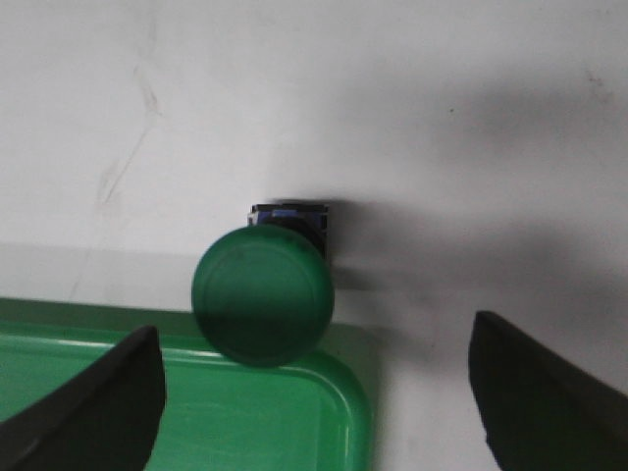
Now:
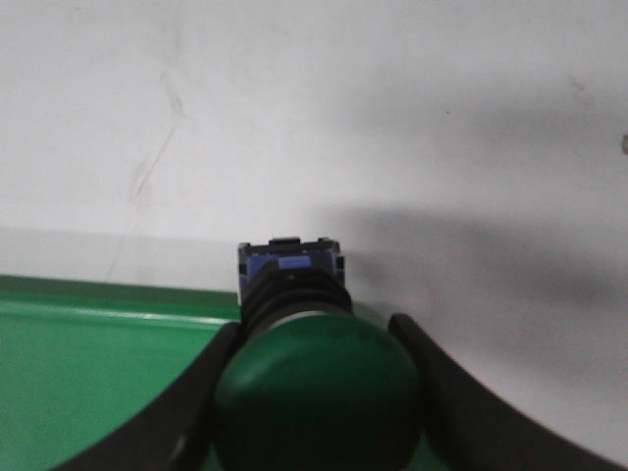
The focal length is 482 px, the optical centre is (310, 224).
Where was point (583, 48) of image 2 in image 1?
[599, 40]
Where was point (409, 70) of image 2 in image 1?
[409, 64]
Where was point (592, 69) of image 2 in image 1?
[609, 63]
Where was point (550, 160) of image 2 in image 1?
[566, 163]
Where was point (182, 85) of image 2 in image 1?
[156, 81]
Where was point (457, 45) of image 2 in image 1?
[462, 37]
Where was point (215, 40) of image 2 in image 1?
[193, 31]
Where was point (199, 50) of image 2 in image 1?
[176, 42]
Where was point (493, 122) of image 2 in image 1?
[501, 121]
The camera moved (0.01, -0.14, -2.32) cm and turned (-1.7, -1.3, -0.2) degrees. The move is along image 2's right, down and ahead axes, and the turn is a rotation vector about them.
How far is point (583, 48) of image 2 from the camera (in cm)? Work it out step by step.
In image 1: (599, 40)
Lens distortion: small
Without the rotation = (599, 40) rotated by (1.7, 1.3, 0.2) degrees = (618, 22)
Shift in x = 618 − 583 = 35 px
Pixels from centre = 618 − 310 = 308 px
Depth = (focal length × move right − pixels from centre × move ahead) ÷ shift = (482 × 0.01 − 308 × (-2.32)) ÷ 35 = (4.82 − (-714.56)) ÷ 35 = 719.38 ÷ 35 = 20.6 cm
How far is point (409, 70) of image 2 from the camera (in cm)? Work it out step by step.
In image 1: (409, 64)
Lens distortion: small
Without the rotation = (409, 64) rotated by (1.7, 1.3, 0.2) degrees = (422, 47)
Shift in y = 47 − 70 = -23 px
Pixels from centre = 47 − 224 = -177 px
Depth = (focal length × move down − pixels from centre × move ahead) ÷ shift = (482 × (-0.14) − (-177) × (-2.32)) ÷ (-23) = (-67.48 − 410.64) ÷ (-23) = -478.12 ÷ (-23) = 20.8 cm
